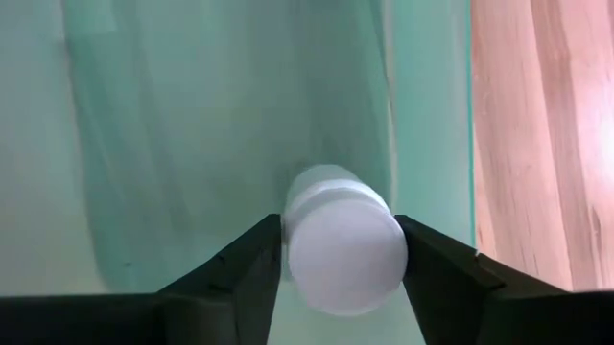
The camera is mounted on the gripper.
- What is the distance between the camera and the point at (182, 155) (metres)? Answer in a sentence.
- Seen from the camera, the point at (182, 155) lies at a depth of 0.160 m.
- I want to know how far the small white pill bottle is from the camera. In metres, please. Answer in a sentence.
- The distance between the lens and the small white pill bottle is 0.089 m.
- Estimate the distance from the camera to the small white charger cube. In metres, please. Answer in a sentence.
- There isn't a small white charger cube in this view.
